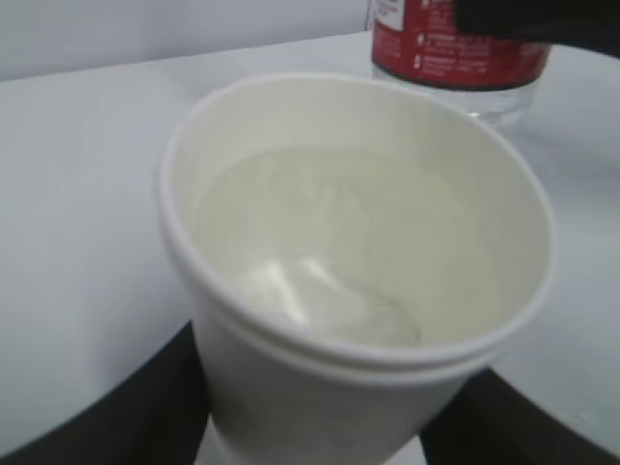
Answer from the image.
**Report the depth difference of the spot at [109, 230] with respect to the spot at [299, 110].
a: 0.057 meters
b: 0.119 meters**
b

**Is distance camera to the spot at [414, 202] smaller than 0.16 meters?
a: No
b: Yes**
b

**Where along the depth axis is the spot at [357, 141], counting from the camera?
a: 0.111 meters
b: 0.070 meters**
a

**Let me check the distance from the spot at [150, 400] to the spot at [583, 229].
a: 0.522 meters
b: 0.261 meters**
b

